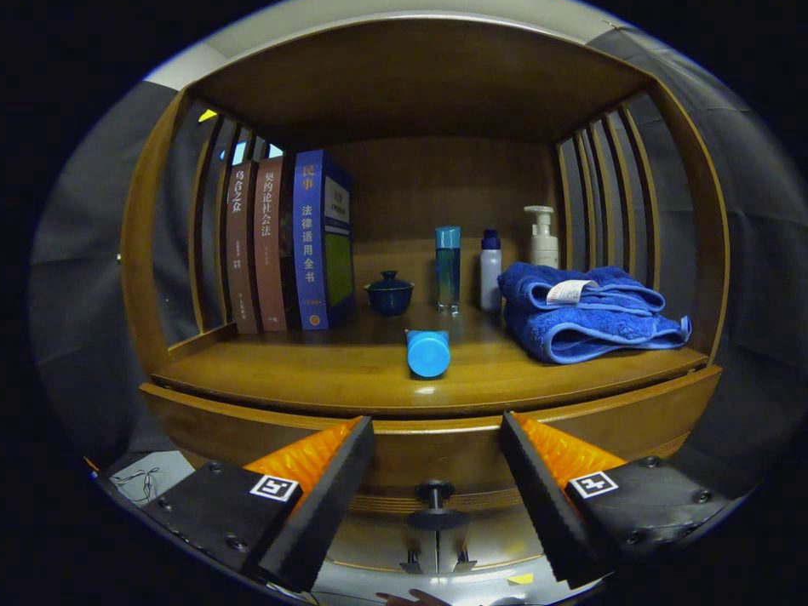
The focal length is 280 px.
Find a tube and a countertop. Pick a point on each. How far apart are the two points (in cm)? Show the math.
Tube: pixel (429, 353), depth ≈ 20.5 cm
Countertop: pixel (310, 367), depth ≈ 22.6 cm
Offset across the image ≈ 10.8 cm
Depth offset = 22.6 - 20.5 = 2.1 cm
Distance = sqrt(offset across the image^2 + depth offset^2) = sqrt(10.8^2 + 2.1^2) = 11.0 cm
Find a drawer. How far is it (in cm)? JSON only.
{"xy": [437, 448], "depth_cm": 14.0}
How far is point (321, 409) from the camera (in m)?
0.16
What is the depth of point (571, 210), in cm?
43.4
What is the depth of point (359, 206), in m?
0.47
